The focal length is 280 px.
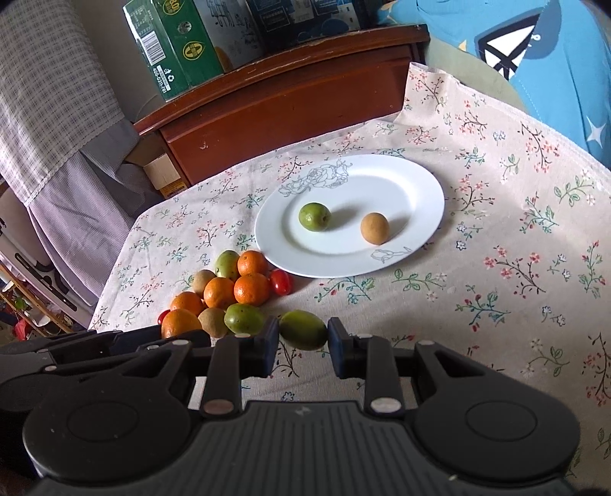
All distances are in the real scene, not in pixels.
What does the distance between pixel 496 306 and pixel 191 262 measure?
1.060 feet

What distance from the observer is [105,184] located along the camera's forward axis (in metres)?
0.51

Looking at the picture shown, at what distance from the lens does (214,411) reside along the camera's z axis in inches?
2.17

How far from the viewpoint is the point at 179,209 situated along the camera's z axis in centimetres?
44.8

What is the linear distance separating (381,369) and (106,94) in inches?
31.62

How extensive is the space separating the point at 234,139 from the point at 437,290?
37.7cm

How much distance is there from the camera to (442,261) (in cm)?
21.6

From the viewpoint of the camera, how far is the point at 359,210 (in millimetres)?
291

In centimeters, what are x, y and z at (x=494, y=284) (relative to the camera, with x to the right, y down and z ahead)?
(15.0, 2.1, 18.4)

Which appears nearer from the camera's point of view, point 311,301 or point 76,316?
point 311,301

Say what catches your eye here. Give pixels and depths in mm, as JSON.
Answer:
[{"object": "green jujube", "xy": [304, 330], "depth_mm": 136}, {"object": "tan fruit", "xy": [212, 321], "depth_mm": 228}]

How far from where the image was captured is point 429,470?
0.04 m

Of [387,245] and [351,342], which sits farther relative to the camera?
[387,245]

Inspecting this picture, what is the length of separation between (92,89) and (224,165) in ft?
1.45

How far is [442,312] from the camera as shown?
0.609 feet

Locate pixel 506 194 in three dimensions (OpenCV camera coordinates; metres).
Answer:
(0.216, -0.066, 0.237)

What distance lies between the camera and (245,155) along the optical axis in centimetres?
44.7

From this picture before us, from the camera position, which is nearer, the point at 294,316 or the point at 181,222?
the point at 294,316
